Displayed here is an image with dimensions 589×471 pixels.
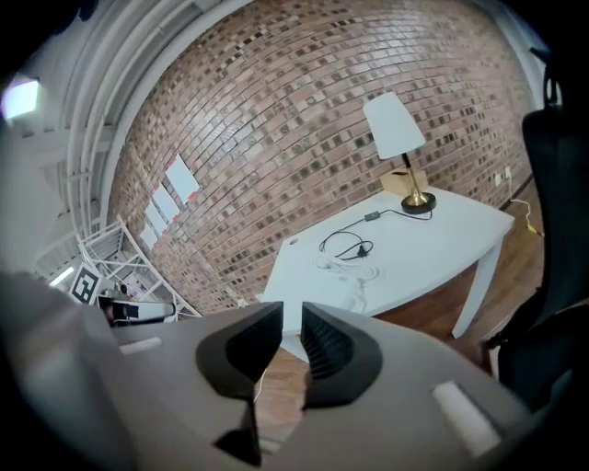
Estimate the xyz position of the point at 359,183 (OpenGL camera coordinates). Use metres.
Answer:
(0.358, 0.269, -0.682)

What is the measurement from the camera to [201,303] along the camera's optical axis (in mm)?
1376

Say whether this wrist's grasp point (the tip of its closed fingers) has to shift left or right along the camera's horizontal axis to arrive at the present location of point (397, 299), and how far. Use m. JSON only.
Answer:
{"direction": "right", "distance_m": 0.213}

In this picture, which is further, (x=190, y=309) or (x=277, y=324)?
(x=190, y=309)

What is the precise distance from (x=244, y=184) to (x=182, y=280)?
1.32 m

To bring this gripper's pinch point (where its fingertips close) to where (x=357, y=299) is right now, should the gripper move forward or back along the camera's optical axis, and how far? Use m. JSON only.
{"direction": "forward", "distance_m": 0.170}

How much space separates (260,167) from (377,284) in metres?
0.74

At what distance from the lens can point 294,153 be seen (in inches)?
25.96

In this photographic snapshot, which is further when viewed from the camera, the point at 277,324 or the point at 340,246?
the point at 340,246

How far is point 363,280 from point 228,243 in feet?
2.97

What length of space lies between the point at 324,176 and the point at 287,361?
133.6 cm

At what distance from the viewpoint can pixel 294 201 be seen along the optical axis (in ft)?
2.52

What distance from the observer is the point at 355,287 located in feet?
0.93

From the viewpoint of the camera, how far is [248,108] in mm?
572

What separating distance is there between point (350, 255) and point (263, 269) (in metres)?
0.74

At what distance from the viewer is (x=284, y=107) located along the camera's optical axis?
560mm

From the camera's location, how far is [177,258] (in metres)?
1.12

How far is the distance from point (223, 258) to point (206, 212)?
1.245 feet

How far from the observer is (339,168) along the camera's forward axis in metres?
0.67

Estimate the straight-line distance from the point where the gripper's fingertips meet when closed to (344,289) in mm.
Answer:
230

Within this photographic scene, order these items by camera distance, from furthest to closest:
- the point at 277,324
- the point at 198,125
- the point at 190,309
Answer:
the point at 190,309, the point at 198,125, the point at 277,324

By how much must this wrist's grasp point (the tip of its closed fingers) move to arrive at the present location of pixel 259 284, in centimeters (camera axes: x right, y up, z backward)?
(-27.1, -37.0, -97.8)

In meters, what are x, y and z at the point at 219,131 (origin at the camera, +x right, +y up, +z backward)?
(-0.421, 0.589, -0.635)

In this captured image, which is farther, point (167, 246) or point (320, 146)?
point (167, 246)

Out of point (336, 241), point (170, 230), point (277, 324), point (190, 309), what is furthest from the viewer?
point (190, 309)

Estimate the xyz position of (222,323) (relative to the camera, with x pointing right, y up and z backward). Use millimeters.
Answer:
(-39, -50, -65)

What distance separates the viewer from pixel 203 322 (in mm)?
62
